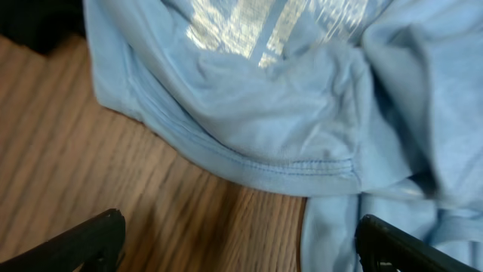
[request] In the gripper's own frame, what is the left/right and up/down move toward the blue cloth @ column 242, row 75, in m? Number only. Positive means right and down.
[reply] 0.001, -0.042
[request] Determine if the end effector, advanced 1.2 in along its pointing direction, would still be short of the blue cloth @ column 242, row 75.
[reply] yep
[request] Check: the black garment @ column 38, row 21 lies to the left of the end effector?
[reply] yep
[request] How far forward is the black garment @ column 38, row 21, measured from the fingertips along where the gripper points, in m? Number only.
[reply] 0.075
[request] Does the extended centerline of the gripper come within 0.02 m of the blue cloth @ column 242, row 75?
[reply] nope
